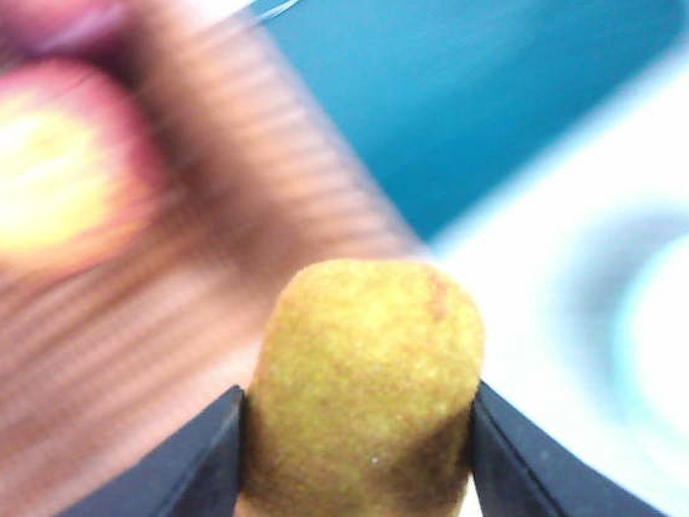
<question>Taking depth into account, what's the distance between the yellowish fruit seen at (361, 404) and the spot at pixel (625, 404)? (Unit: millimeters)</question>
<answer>They're about 225 millimeters apart.</answer>
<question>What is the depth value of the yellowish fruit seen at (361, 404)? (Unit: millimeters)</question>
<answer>Looks like 100 millimeters.</answer>
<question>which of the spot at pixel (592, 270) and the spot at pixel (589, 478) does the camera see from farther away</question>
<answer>I think the spot at pixel (592, 270).</answer>
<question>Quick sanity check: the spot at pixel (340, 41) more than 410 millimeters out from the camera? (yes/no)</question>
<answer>No</answer>
